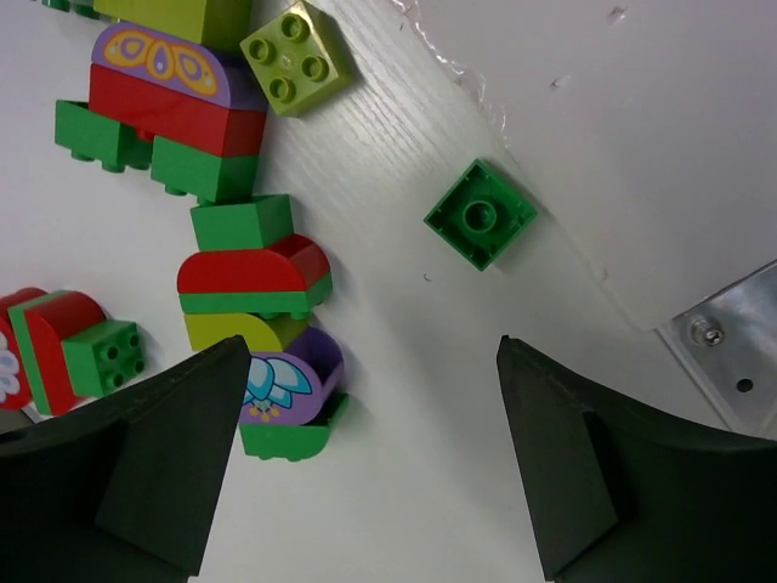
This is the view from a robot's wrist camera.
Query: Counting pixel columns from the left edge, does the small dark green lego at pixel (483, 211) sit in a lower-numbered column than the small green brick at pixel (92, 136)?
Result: no
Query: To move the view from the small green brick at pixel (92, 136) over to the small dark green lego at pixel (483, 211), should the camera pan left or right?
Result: right
